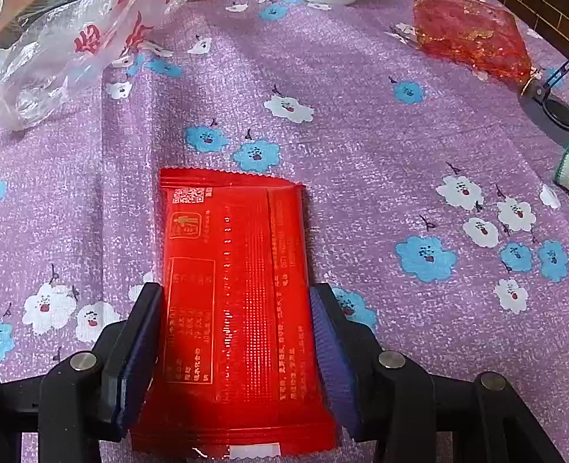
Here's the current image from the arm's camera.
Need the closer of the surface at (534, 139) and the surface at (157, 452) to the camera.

surface at (157, 452)

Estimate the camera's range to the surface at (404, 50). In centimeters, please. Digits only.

24.5

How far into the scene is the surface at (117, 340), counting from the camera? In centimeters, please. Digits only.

8.6

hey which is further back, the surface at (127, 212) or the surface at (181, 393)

surface at (127, 212)

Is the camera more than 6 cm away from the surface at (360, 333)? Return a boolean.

True

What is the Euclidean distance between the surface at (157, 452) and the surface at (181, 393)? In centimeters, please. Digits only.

2.2

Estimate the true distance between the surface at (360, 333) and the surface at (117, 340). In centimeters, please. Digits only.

6.6

